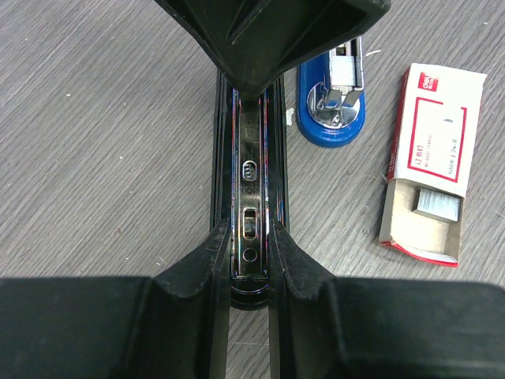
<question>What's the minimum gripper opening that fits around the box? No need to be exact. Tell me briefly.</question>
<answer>I'd say 4cm.</answer>
